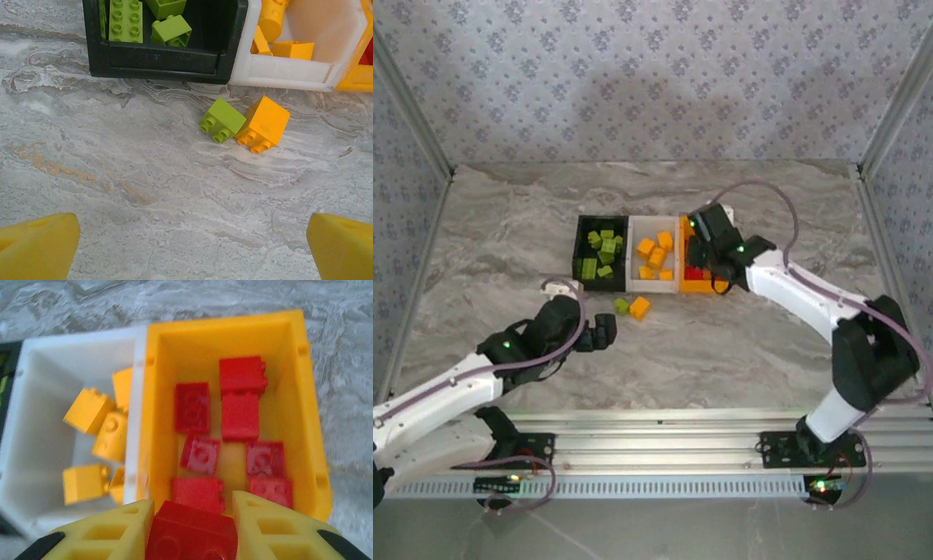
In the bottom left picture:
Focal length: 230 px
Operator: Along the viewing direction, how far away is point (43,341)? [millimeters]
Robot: 204 mm.
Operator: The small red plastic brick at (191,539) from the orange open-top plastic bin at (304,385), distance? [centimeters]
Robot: 13 cm.
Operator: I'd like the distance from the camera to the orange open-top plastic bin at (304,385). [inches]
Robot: 6 in.
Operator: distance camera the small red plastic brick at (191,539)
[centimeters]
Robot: 7 cm.
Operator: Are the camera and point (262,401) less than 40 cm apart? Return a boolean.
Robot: True
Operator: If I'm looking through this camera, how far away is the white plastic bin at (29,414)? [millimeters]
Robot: 199 mm.
